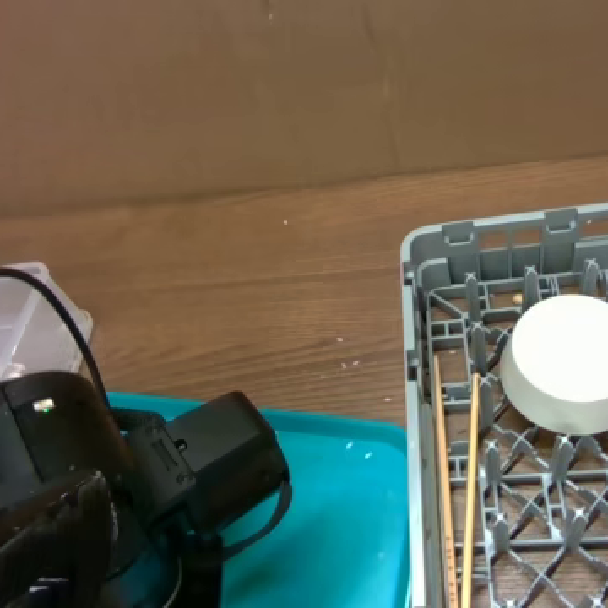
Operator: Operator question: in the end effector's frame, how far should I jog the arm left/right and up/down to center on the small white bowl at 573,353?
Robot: right 15.5 cm, down 14.4 cm
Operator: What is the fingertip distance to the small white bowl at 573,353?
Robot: about 36.9 cm
